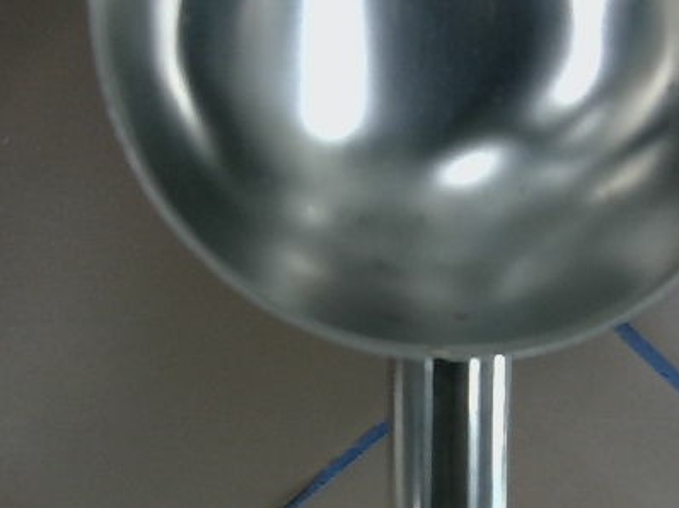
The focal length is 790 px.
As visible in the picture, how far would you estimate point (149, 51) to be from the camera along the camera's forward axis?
0.438 feet

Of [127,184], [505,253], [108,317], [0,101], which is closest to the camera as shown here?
[505,253]

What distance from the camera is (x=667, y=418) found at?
1.649ft

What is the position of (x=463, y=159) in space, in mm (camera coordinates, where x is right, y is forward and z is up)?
(20, 125, 15)

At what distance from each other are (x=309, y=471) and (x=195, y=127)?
38.2cm

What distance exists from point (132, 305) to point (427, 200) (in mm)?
302

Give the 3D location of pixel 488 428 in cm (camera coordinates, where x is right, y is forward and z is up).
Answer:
(2.1, 11.2, -2.5)

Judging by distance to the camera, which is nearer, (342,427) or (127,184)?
(127,184)

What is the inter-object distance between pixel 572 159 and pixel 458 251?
2.5 cm

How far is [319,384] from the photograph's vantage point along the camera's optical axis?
44.5 centimetres

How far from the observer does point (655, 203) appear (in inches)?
4.99

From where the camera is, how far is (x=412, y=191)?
125mm

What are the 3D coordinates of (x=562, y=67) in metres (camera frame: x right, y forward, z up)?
(0.036, 0.129, 0.031)

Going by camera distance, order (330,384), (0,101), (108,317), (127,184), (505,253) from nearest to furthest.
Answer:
(505,253), (0,101), (127,184), (108,317), (330,384)

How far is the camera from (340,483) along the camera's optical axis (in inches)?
19.30

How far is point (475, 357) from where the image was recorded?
0.11 metres

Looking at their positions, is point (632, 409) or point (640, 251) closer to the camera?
point (640, 251)

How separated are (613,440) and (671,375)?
5.9 centimetres

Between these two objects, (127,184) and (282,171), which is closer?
(282,171)

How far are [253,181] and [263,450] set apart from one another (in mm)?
362

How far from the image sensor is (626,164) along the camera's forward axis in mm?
128

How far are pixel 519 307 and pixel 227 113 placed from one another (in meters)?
0.06

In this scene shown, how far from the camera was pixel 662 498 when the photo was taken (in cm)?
54.7
